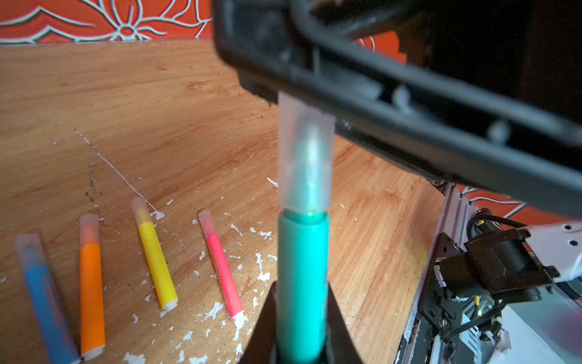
<question>So how far away from us is the point at 58,205 in this picture?
[A] 18.2 inches [B] 9.3 inches [C] 35.6 inches</question>
<answer>[B] 9.3 inches</answer>
<question>How far from the camera would you say the point at 162,277 is?
[A] 15.3 inches [B] 8.9 inches [C] 26.3 inches [D] 5.2 inches</question>
<answer>[B] 8.9 inches</answer>
<question>What's the extra depth of the point at 112,89 beyond the point at 161,276?
[A] 4.8 inches [B] 10.0 inches</question>
<answer>[A] 4.8 inches</answer>
